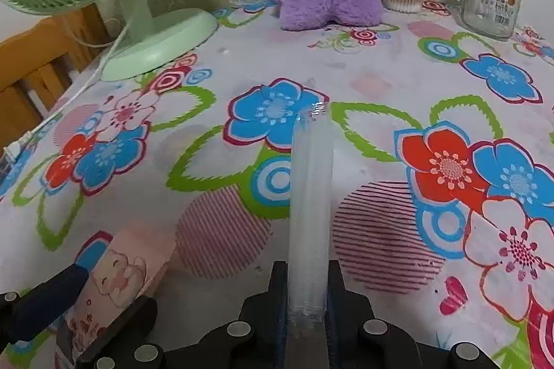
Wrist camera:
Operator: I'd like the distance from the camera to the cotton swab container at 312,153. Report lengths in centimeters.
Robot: roughly 12 cm
